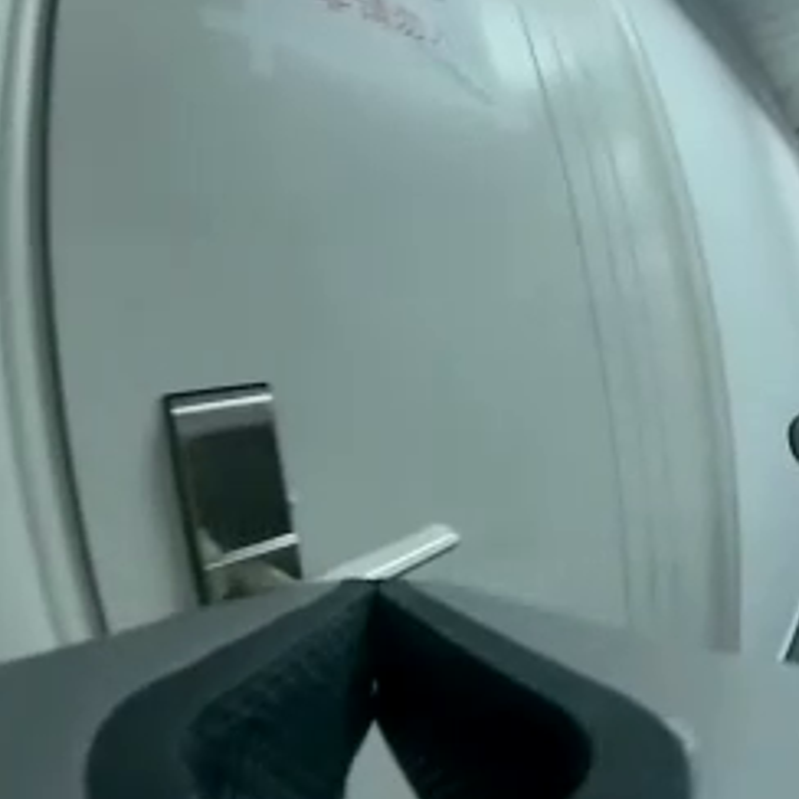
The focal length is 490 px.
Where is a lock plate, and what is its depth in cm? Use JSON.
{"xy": [224, 483], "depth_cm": 28.2}
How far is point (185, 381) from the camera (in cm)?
28.5
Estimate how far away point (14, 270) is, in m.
0.238
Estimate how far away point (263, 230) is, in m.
0.328
